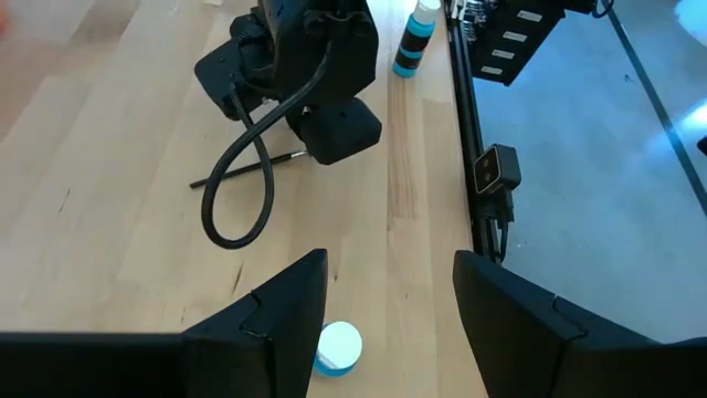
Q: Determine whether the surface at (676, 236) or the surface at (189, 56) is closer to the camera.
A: the surface at (189, 56)
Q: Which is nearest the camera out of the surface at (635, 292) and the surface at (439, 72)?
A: the surface at (439, 72)
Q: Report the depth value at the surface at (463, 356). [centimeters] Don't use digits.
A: thirty-two centimetres
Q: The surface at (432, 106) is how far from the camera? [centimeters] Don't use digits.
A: forty-seven centimetres
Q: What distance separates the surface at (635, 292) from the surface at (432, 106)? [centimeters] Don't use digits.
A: one hundred forty-two centimetres
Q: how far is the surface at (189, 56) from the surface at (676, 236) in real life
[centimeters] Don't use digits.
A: two hundred centimetres
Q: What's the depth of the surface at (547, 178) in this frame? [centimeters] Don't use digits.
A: one hundred fifty-seven centimetres
